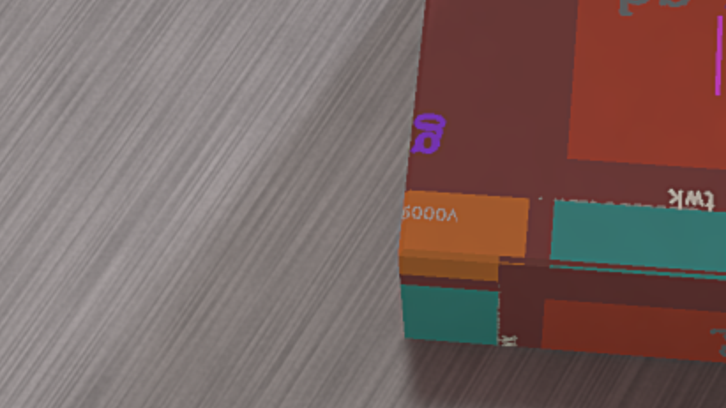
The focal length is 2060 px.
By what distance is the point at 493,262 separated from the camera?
0.281m

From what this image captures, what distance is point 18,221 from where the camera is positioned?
1.052 feet

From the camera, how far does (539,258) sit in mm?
280

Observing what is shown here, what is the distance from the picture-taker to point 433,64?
11.59 inches

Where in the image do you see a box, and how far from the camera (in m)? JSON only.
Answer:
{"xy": [709, 99], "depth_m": 0.290}

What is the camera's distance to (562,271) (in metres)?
0.281

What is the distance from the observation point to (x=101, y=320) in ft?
1.024

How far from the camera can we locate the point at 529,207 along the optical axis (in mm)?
283
